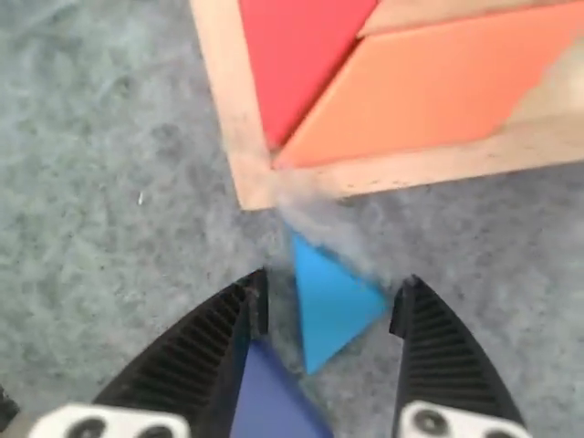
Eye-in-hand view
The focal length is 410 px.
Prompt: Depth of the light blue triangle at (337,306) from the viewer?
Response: 0.121m.

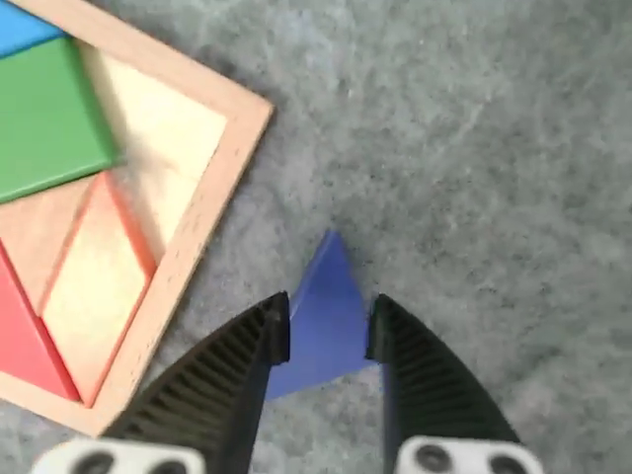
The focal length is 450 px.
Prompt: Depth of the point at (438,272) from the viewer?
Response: 0.147m.

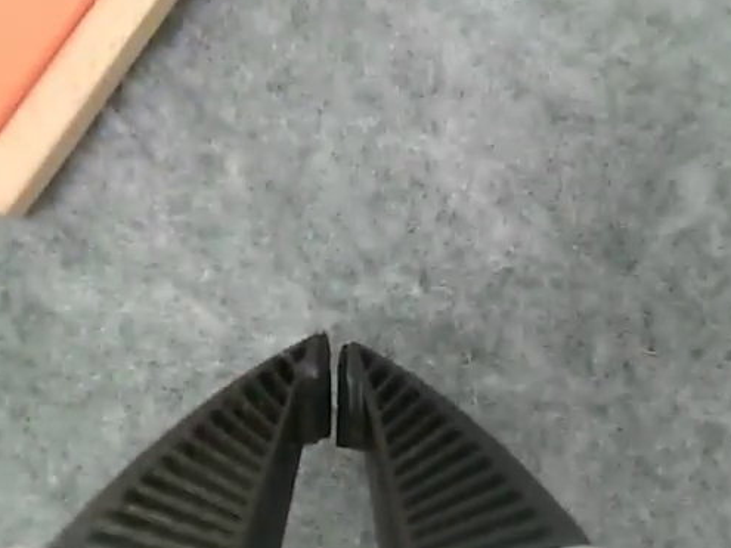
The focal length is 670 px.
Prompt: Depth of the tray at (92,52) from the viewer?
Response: 0.125m.

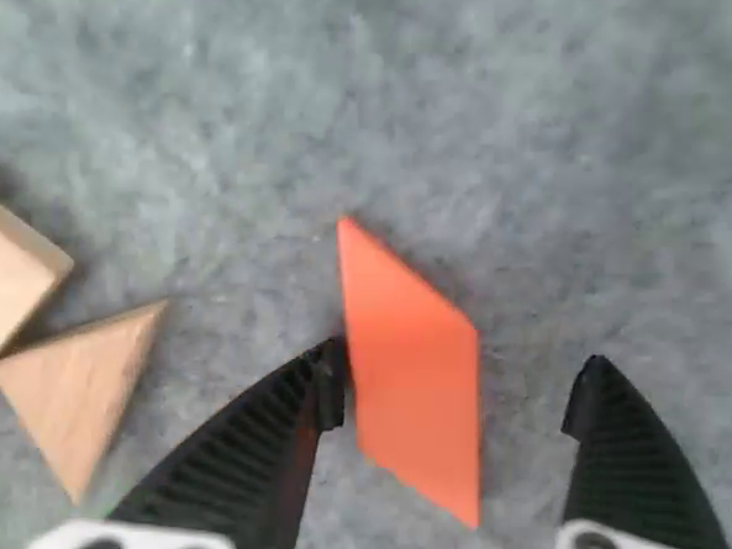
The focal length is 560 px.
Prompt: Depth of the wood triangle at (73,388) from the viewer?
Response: 0.108m.

